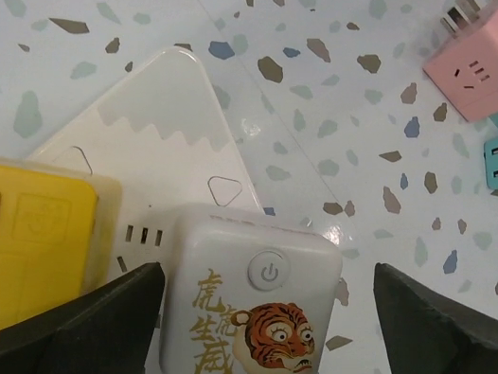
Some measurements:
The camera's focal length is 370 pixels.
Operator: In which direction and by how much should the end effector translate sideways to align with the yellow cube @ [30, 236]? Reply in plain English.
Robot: To line the gripper up with the yellow cube @ [30, 236], it needs to move 6 centimeters to the left.
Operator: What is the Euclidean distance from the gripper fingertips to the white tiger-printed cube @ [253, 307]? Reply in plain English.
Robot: The gap between the jaw tips and the white tiger-printed cube @ [253, 307] is about 3 centimeters.
